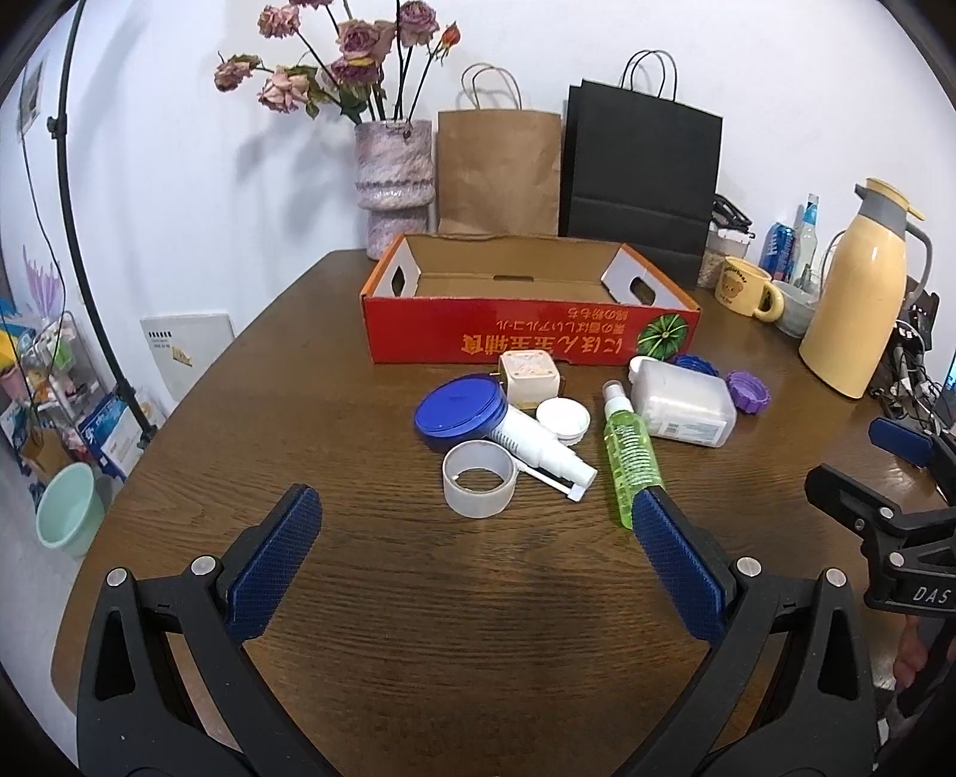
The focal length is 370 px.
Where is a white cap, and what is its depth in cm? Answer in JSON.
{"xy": [615, 400], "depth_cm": 26.8}
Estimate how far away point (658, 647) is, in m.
0.139
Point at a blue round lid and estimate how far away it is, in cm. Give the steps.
Position in the image: (466, 406)
Endpoints: (415, 412), (507, 401)
Apparent size = sqrt((507 - 415)^2 + (412 - 401)^2) = 93 px
Real size ≈ 6.7 cm
Depth = focal length * real size / apparent size = 370 * 6.7 / 93 = 26.7 cm
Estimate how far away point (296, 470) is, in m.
0.234
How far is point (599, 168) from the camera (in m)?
0.468
